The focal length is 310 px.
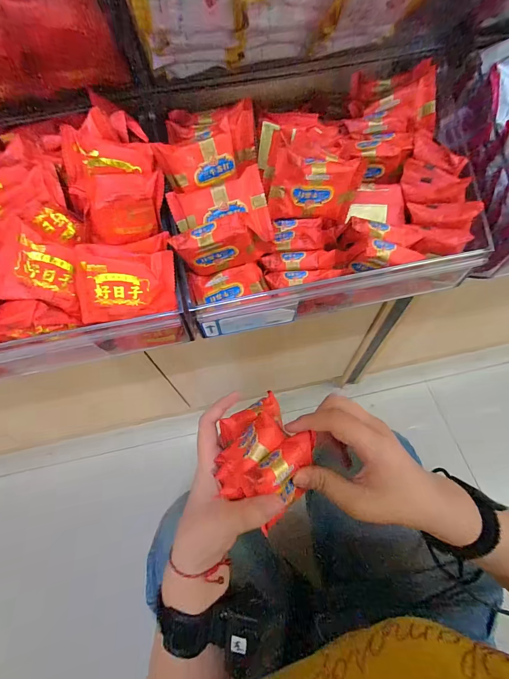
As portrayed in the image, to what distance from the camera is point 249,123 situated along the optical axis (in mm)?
287

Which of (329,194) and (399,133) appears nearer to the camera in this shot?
(329,194)

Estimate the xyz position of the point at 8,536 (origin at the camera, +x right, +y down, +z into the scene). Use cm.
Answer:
(-61.1, 48.8, 76.9)

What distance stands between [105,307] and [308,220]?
0.201 meters

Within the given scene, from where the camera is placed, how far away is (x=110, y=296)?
26.1 centimetres

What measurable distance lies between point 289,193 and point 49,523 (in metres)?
1.030

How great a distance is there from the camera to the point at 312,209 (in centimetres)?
28.8

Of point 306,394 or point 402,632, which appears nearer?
point 402,632

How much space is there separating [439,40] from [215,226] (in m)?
0.302

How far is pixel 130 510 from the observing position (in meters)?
0.987

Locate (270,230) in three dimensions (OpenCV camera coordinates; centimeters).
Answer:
(1.5, -9.9, 28.2)

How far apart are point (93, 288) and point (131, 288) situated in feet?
0.098

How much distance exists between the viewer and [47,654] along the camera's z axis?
0.750 meters

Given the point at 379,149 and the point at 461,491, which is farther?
the point at 379,149

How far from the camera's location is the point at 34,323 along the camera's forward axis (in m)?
0.260

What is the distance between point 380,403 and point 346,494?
0.667 m

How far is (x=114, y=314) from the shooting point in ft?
0.884

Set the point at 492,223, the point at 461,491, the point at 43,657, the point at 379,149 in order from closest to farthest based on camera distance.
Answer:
1. the point at 461,491
2. the point at 379,149
3. the point at 492,223
4. the point at 43,657

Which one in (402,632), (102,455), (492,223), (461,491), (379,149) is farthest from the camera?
(102,455)

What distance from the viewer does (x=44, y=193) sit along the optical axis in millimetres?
256

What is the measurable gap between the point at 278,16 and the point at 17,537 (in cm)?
111.0

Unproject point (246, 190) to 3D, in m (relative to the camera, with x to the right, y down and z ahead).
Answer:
(-0.007, -0.132, 0.274)

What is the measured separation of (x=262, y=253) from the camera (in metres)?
0.290
